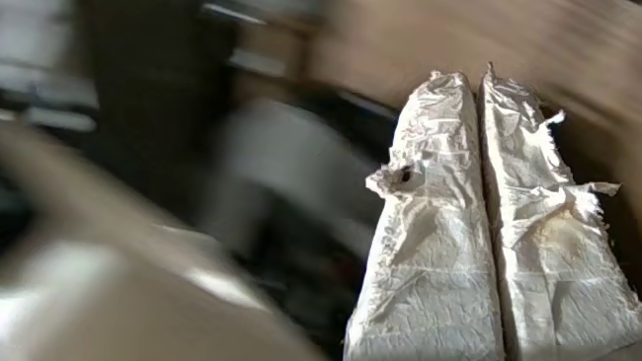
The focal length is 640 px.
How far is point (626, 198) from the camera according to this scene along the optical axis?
0.621 m

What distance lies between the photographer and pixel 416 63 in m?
0.778

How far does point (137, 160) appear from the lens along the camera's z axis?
1002mm

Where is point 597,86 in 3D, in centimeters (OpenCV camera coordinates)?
(28.0, -9.5, 60.9)

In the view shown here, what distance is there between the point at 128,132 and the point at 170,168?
4.37 inches

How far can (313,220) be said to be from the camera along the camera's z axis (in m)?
0.594

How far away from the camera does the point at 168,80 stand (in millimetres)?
954

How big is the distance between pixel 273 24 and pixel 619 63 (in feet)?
1.776

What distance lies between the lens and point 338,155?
1.776ft

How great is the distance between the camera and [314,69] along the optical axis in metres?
0.936

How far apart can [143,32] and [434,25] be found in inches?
15.43

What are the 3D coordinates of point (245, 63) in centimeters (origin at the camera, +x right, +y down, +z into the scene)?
(-11.8, -18.9, 105.0)

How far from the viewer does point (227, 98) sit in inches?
41.26

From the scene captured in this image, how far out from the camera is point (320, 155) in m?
0.560

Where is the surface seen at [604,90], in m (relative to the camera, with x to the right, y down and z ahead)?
(0.286, -0.090, 0.604)

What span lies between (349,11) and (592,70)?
353 mm

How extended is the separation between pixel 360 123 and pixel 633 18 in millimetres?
280

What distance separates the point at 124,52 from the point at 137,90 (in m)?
0.067
